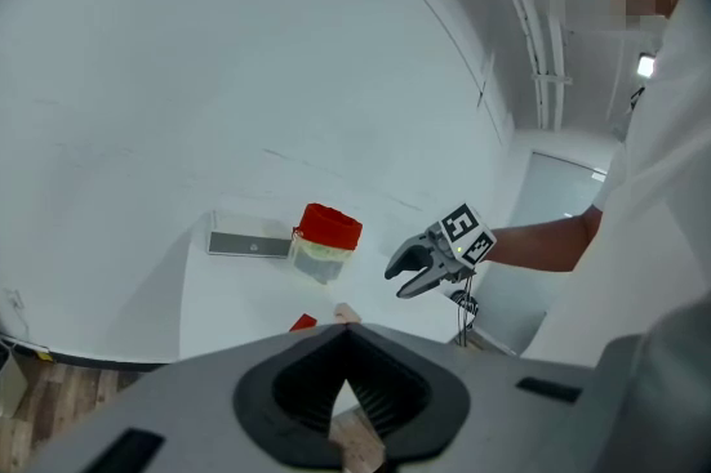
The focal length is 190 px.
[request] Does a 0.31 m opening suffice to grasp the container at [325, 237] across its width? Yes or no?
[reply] yes
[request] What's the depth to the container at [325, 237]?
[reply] 19.7 in
